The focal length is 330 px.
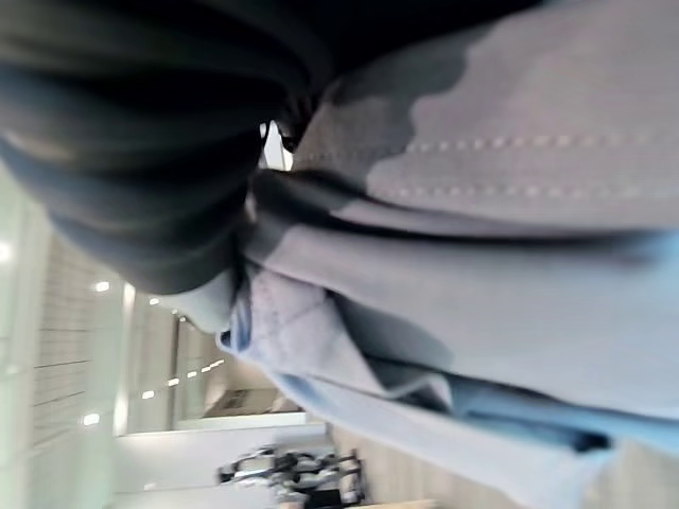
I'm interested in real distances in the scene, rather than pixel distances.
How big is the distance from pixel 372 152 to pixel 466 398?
0.200 feet

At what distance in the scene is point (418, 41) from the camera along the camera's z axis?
0.064 meters

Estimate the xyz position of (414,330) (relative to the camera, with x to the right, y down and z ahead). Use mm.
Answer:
(21, 14, 77)

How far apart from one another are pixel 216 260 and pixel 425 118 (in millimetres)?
60

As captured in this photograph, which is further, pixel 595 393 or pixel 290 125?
pixel 290 125

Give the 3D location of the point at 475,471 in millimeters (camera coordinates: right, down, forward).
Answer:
(39, 52, 86)

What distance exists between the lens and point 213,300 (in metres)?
0.098

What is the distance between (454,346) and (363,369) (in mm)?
21

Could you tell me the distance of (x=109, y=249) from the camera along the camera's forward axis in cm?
7.5

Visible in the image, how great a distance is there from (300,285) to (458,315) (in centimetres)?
3.8

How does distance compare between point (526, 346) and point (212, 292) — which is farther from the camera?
point (212, 292)

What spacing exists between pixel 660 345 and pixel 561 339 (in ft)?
0.048

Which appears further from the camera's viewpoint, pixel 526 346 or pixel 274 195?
pixel 274 195

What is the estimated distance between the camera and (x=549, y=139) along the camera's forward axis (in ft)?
0.176

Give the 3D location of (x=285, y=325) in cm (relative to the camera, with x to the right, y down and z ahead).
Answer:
(-1.0, 1.4, 8.7)

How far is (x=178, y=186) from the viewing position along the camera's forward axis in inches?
2.51

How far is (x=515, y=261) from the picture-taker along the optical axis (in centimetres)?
6.2

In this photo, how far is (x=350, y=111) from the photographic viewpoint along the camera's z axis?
7.2 centimetres

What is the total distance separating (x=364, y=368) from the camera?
0.077 m

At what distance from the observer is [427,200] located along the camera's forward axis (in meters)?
0.068

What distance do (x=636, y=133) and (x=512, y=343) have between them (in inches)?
1.58
